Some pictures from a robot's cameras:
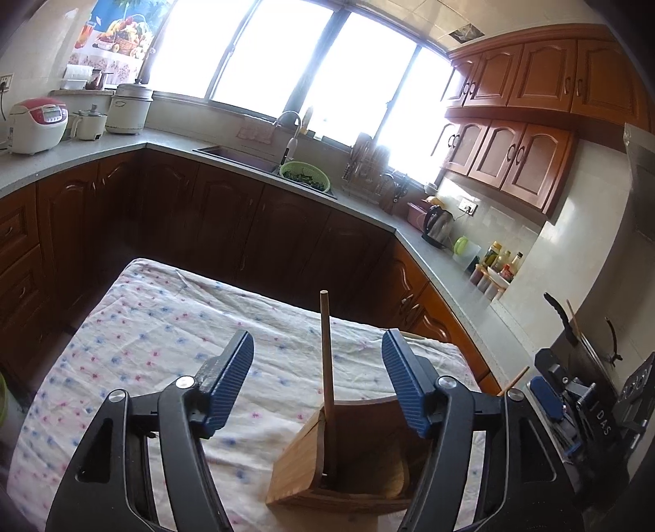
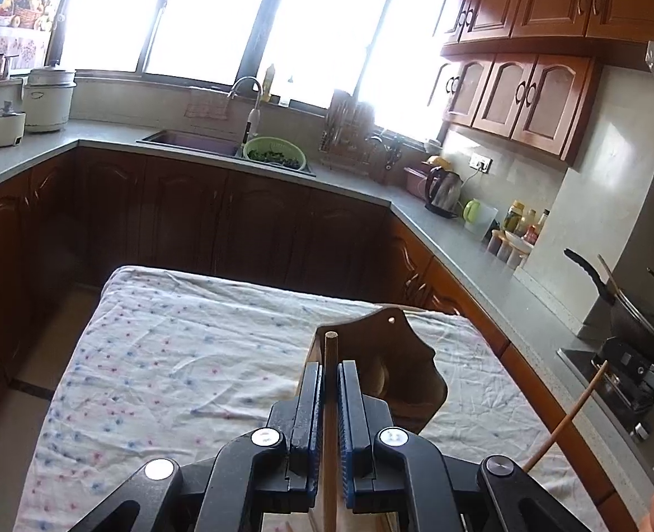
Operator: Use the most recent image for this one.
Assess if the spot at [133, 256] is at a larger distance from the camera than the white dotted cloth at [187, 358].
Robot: yes
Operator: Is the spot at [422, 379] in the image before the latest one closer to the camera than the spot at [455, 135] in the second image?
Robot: yes
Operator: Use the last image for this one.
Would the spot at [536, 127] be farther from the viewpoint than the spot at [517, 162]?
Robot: no
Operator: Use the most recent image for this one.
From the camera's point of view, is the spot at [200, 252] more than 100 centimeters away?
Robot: yes
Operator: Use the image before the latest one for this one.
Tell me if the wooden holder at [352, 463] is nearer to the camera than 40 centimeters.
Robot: yes
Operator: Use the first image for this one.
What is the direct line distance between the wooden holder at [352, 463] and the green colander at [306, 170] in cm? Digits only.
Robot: 150.0
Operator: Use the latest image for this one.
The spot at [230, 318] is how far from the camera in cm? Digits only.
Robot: 54.6
